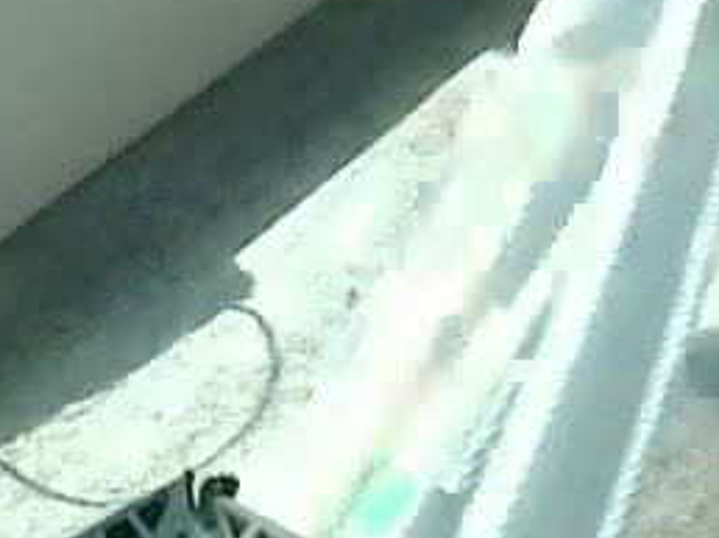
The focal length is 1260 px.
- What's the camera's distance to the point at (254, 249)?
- 18.2 inches
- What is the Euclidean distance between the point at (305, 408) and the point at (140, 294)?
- 4.2 inches
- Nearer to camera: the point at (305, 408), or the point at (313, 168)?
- the point at (305, 408)
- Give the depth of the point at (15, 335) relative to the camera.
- 18.5 inches
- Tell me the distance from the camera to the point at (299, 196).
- 19.0 inches
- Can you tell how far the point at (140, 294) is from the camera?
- 18.3 inches
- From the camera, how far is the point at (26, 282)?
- 19.6 inches
